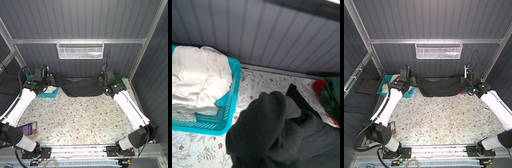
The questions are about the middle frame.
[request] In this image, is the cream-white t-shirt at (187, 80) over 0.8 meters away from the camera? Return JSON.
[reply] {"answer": false}
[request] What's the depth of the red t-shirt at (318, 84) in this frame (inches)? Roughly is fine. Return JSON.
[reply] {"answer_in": 21}
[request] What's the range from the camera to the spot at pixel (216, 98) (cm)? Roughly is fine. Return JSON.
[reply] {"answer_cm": 39}
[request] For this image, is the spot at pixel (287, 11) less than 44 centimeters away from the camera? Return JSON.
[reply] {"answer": true}
